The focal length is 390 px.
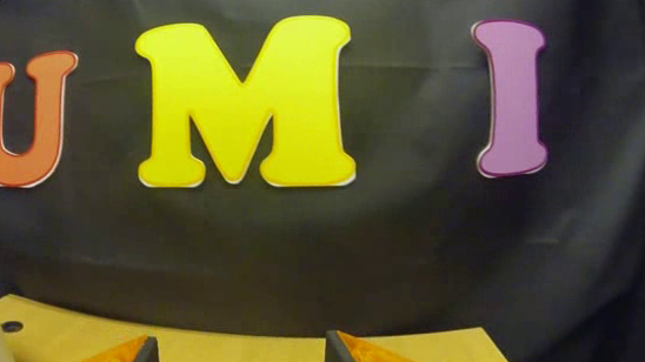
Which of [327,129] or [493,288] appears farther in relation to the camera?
[493,288]

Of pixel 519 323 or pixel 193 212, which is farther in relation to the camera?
pixel 519 323

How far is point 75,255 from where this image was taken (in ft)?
1.988

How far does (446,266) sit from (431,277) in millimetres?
38

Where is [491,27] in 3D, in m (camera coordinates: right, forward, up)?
(0.322, 0.578, 0.304)

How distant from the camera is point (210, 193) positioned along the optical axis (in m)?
0.604

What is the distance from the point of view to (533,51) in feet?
1.910

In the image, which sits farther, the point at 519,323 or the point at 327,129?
the point at 519,323

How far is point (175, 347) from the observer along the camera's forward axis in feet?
2.027

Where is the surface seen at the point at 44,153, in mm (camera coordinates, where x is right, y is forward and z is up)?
(-528, 570, 60)

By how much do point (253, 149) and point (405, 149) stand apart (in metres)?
0.250

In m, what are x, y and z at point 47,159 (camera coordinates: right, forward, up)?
(-0.519, 0.572, 0.046)

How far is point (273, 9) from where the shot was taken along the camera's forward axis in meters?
0.582

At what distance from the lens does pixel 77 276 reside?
24.40 inches

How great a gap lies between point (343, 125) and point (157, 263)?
0.435m

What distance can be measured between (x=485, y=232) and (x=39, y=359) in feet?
2.865

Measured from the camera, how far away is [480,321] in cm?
70.1

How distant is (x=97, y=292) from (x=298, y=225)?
0.451 metres

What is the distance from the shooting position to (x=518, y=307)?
0.695 meters

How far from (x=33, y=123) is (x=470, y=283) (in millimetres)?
933

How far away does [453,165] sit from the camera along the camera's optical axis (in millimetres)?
614
